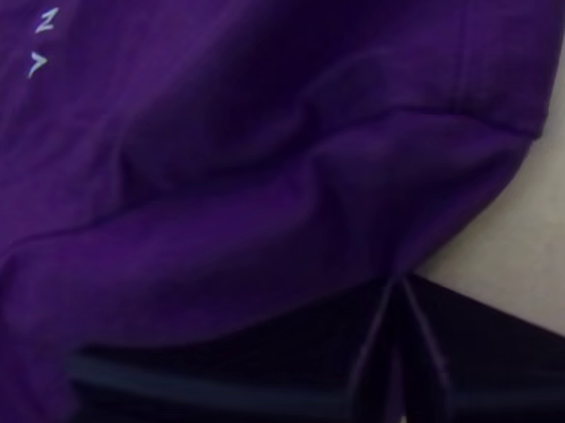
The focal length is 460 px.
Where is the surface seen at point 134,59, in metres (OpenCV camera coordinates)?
(-0.046, -0.043, 0.128)

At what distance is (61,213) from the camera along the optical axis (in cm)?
14.2

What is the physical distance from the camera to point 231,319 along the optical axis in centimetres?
12.5

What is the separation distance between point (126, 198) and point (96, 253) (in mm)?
21

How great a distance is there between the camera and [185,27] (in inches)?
4.66

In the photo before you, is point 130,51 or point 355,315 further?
point 130,51

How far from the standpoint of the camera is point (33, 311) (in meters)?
0.149

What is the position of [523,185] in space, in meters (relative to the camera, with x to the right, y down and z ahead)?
(0.059, -0.006, 0.102)

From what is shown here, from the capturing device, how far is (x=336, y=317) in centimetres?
7.2

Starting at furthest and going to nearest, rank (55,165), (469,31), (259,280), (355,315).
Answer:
(55,165)
(259,280)
(469,31)
(355,315)

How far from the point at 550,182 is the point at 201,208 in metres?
0.091

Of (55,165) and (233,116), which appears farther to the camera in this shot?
(55,165)

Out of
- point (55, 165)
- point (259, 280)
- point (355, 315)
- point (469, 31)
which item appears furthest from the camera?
point (55, 165)

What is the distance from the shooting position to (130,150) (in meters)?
0.122

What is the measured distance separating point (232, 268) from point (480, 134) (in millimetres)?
69

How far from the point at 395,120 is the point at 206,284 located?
0.064m

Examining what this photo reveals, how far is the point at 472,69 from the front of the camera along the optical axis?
9.6 cm

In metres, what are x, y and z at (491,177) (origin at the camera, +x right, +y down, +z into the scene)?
(0.048, -0.008, 0.099)

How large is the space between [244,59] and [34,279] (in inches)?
4.23

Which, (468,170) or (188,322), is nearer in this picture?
(468,170)

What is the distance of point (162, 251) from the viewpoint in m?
0.125

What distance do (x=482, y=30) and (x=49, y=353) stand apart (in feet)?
0.572

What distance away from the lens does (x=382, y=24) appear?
106mm
